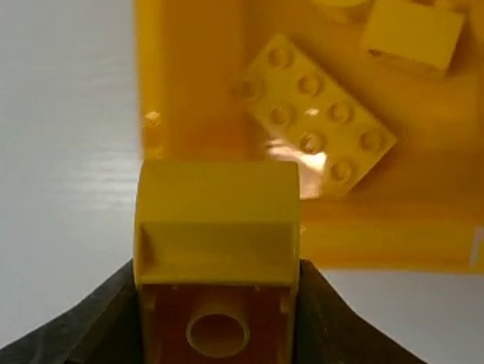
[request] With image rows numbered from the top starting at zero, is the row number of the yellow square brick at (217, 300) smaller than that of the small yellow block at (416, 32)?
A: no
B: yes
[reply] A
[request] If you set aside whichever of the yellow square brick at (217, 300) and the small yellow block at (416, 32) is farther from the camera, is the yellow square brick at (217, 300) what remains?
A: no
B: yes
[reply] B
